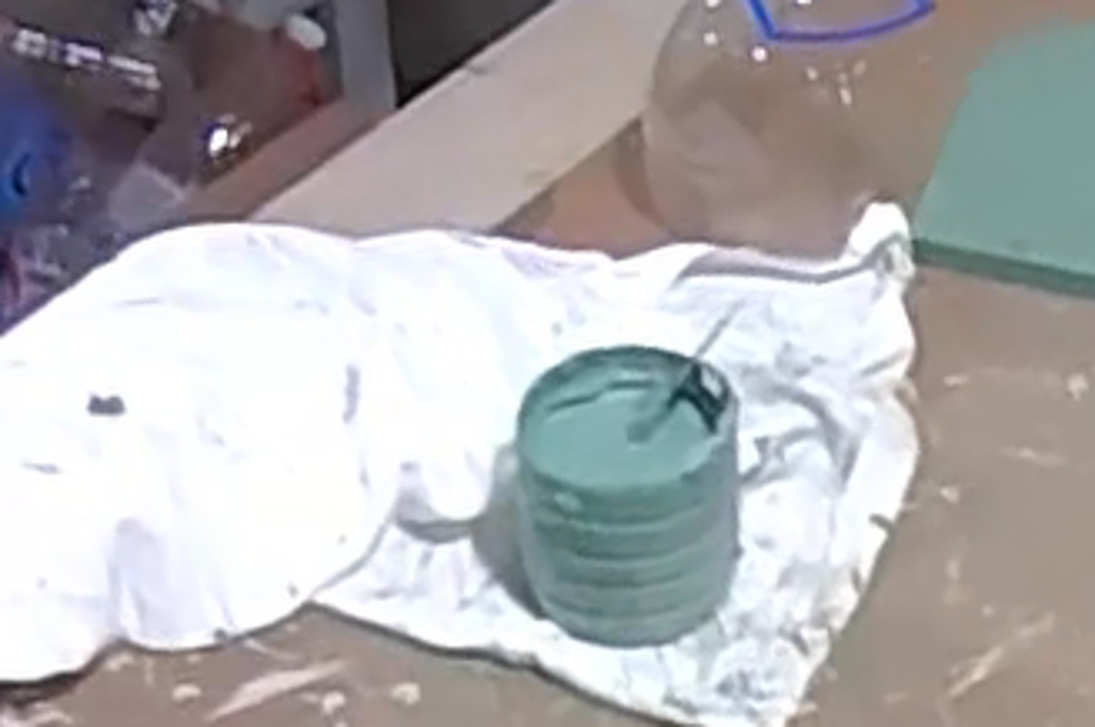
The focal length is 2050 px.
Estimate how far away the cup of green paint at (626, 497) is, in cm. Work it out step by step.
Endpoints: (626, 346), (626, 648)
True size ≈ 8.9 cm
Apparent size = 648 - 346 = 302 px
Distance = focal length · true size / apparent size = 2050 · 8.9 / 302 = 60.4 cm
